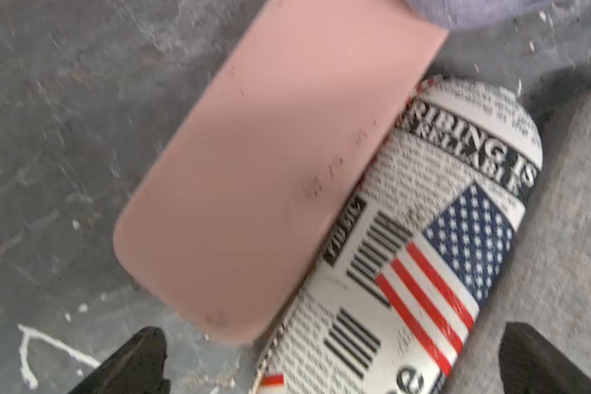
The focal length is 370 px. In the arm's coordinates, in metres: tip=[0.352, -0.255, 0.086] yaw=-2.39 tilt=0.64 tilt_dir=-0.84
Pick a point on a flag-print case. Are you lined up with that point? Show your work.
Flag-print case: pixel (366, 342)
Spot straight below the gripper: (332, 312)
Gap right in the picture ≈ 0.012 m
Gap up in the picture ≈ -0.010 m
Picture right, in the arm's axes = (cos(yaw), sin(yaw)) = (cos(-2.39), sin(-2.39)) = (-0.731, -0.683)
Picture up, in the arm's axes = (-sin(yaw), cos(yaw)) = (0.683, -0.731)
Move = gap right × picture right + gap up × picture up = 0.012 × (-0.731, -0.683) + (-0.010) × (0.683, -0.731) = (-0.016, -0.001) m
New position = tip + move = (0.352, -0.255) + (-0.016, -0.001) = (0.336, -0.256) m
Length of the move = √((-0.016)² + (-0.001)²) = 0.016 m
Lined up (within 0.02 m)? 0.016 < 0.02, so yes
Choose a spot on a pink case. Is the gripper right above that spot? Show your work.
Pink case: pixel (229, 214)
Spot straight below the gripper: (332, 312)
Gap right in the picture ≈ -0.039 m
Gap up in the picture ≈ 0.032 m
Picture right, in the arm's axes = (cos(yaw), sin(yaw)) = (cos(-2.39), sin(-2.39)) = (-0.731, -0.683)
Picture up, in the arm's axes = (-sin(yaw), cos(yaw)) = (0.683, -0.731)
Move = gap right × picture right + gap up × picture up = -0.039 × (-0.731, -0.683) + 0.032 × (0.683, -0.731) = (0.050, 0.003) m
New position = tip + move = (0.352, -0.255) + (0.050, 0.003) = (0.402, -0.252) m
Length of the move = √(0.050² + 0.003²) = 0.050 m
Lined up (within 0.02 m)? 0.050 ≥ 0.02, so no
